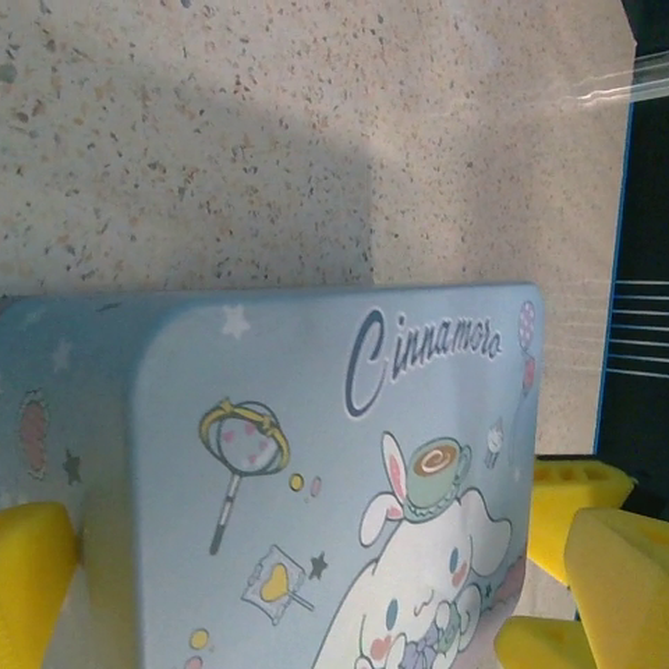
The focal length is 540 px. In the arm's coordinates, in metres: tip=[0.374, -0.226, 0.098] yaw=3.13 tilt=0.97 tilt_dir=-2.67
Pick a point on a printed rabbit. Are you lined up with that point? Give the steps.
Printed rabbit: at (409, 613)
Spot straight below the gripper: (270, 516)
Error right in the image ≈ 0.052 m
Error up in the image ≈ -0.043 m
Image right, in the arm's axes = (cos(yaw), sin(yaw)) = (cos(3.13), sin(3.13)) = (-1.000, 0.012)
Image up, in the arm's axes = (-sin(yaw), cos(yaw)) = (-0.012, -1.000)
Move = error right × image right + error up × image up = 0.052 × (-1.000, 0.012) + (-0.043) × (-0.012, -1.000) = (-0.051, 0.044) m
New position = tip + move = (0.374, -0.226) + (-0.051, 0.044) = (0.323, -0.182) m
Distance to move = √((-0.051)² + 0.044²) = 0.067 m
Lined up (within 0.02 m)? 0.067 ≥ 0.02, so no
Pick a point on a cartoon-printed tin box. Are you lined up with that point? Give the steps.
Cartoon-printed tin box: at (290, 470)
Spot straight below the gripper: (270, 516)
Error right in the image ≈ 0.005 m
Error up in the image ≈ 0.008 m
Image right, in the arm's axes = (cos(yaw), sin(yaw)) = (cos(3.13), sin(3.13)) = (-1.000, 0.012)
Image up, in the arm's axes = (-sin(yaw), cos(yaw)) = (-0.012, -1.000)
Move = error right × image right + error up × image up = 0.005 × (-1.000, 0.012) + 0.008 × (-0.012, -1.000) = (-0.005, -0.008) m
New position = tip + move = (0.374, -0.226) + (-0.005, -0.008) = (0.369, -0.234) m
Distance to move = √((-0.005)² + (-0.008)²) = 0.009 m
Lined up (within 0.02 m)? 0.009 < 0.02, so yes
